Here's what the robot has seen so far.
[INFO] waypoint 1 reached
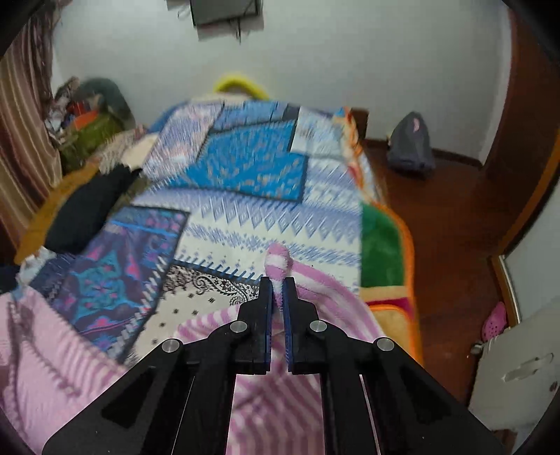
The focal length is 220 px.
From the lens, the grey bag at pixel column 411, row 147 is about forty-one inches away.
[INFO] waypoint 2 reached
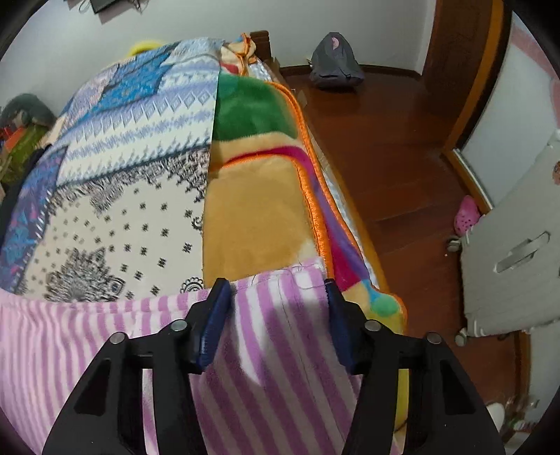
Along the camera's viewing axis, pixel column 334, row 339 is three inches out.
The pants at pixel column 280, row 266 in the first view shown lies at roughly six inches from the camera.
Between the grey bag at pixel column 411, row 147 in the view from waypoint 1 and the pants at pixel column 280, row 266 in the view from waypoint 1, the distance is fifty-three inches.
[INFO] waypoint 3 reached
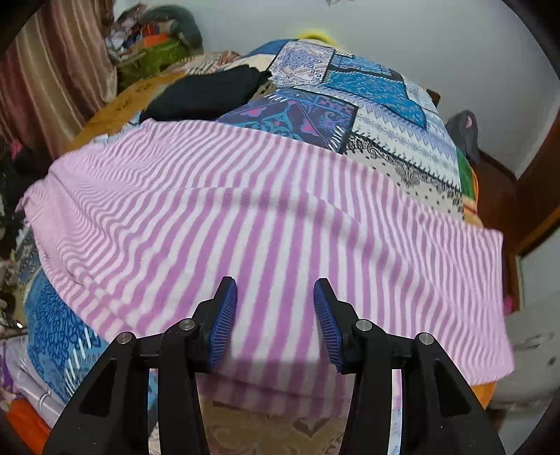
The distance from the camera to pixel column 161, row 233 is six inches.
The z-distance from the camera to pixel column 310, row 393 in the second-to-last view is three inches.
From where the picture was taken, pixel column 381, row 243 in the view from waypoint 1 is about eleven inches away.
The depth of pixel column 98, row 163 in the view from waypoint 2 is seven inches.
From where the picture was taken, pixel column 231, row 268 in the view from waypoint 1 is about ten inches away.
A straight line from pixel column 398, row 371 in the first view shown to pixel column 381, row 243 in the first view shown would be ten inches long.
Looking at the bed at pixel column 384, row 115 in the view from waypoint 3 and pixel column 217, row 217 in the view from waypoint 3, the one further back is the bed at pixel column 384, row 115 in the view from waypoint 3.
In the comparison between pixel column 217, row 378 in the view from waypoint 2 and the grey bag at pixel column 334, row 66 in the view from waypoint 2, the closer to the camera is pixel column 217, row 378 in the view from waypoint 2.
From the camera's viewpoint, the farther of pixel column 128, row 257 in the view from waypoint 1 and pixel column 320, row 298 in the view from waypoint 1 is pixel column 128, row 257 in the view from waypoint 1.
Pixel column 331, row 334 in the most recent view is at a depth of three inches.
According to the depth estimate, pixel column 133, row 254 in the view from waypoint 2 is six inches from the camera.
